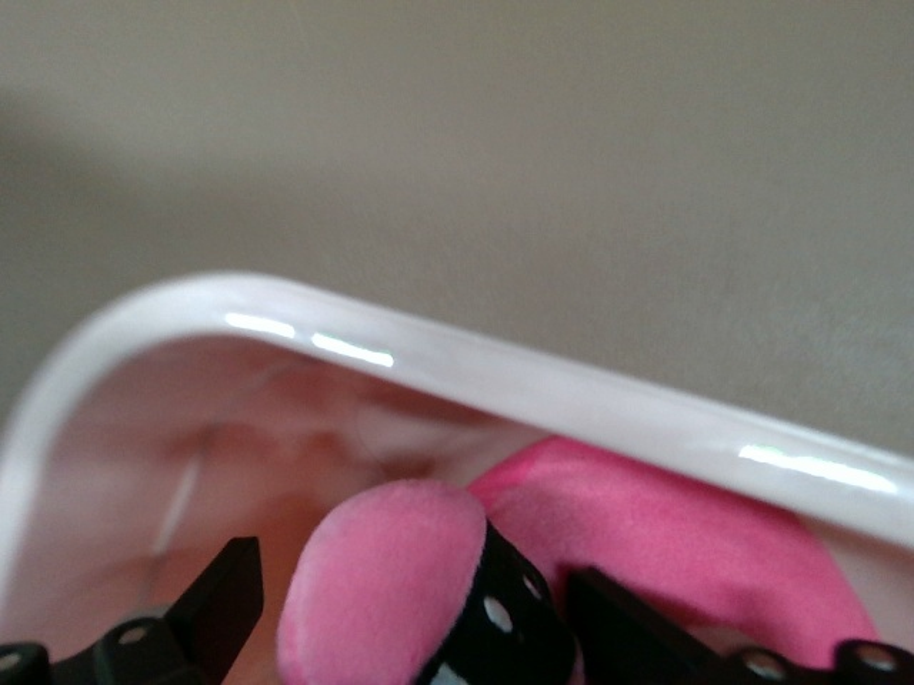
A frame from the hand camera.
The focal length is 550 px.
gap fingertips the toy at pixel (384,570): 4.5 centimetres
